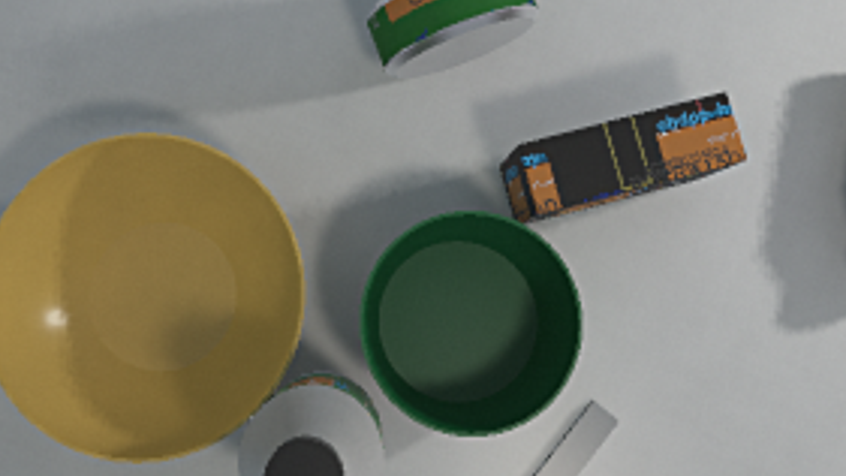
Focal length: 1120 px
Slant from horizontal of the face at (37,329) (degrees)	50
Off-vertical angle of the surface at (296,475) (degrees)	90
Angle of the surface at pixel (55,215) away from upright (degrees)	36
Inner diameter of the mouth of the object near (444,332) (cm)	10.1
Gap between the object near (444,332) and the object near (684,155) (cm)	0.8
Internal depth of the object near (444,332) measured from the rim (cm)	7.7
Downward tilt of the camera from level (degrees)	85
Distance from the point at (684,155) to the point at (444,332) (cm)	15.9
